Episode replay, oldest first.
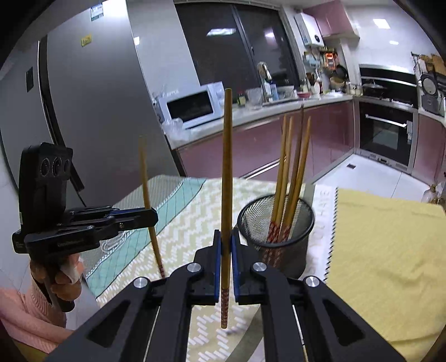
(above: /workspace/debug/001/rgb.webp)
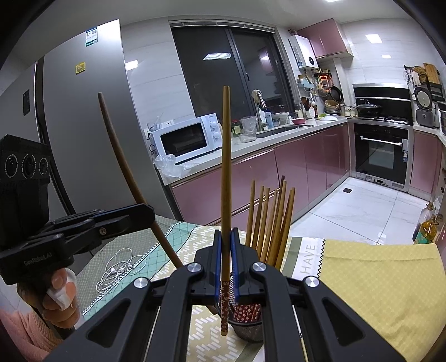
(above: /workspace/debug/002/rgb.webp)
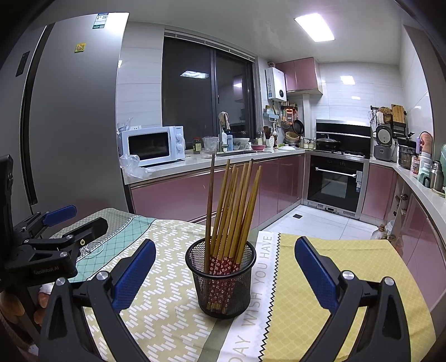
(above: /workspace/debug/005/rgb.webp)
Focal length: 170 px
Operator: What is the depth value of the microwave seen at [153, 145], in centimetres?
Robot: Its depth is about 103.0 cm.
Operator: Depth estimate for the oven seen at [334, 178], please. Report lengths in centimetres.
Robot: It's 186.0 cm away.
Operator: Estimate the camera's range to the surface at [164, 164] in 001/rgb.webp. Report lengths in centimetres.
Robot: Maybe 77.2 cm.
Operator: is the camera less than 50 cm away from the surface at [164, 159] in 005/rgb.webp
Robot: nope
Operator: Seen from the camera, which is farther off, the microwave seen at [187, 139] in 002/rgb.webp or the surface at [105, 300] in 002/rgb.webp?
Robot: Looks like the microwave seen at [187, 139] in 002/rgb.webp.
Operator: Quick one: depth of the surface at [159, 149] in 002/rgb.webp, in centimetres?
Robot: Around 97.1 cm.
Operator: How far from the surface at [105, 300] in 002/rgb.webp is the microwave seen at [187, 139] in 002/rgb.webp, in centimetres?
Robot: That's roughly 97.8 cm.
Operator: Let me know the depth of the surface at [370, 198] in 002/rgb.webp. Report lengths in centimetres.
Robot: Approximately 135.0 cm.
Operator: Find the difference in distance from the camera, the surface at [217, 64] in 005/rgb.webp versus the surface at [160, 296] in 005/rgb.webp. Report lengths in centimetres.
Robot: Around 145.5 cm, I think.
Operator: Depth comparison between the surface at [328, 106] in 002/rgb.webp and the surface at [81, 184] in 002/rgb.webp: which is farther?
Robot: the surface at [328, 106] in 002/rgb.webp
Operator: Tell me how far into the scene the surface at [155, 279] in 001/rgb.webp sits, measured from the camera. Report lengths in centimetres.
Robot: Looks like 26.0 cm.
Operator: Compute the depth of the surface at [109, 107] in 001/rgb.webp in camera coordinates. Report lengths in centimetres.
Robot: 54.4 cm from the camera.
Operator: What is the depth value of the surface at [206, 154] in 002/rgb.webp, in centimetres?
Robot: The depth is 112.2 cm.
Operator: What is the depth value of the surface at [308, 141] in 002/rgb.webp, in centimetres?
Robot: Looks like 127.8 cm.
